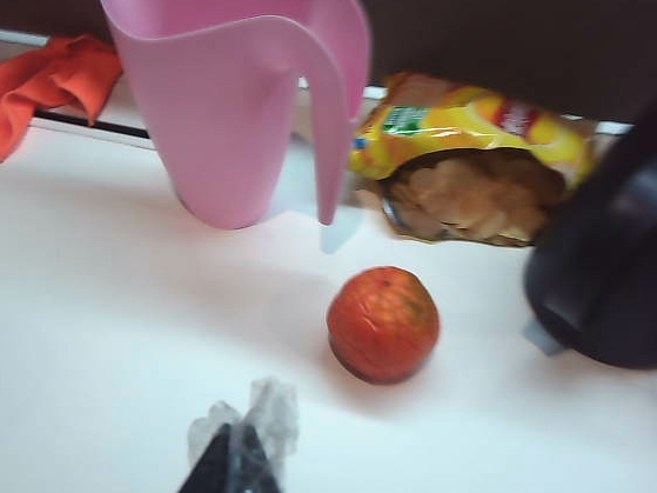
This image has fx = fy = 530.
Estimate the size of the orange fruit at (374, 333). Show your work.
Physical span ≈ 7.6 cm
Opposite edges: (348, 367), (417, 280)
Span in the image = √((417 − 348)² + (367 − 280)²) = 111 px
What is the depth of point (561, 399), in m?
0.362
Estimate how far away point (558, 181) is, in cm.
46.8
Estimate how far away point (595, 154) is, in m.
0.467
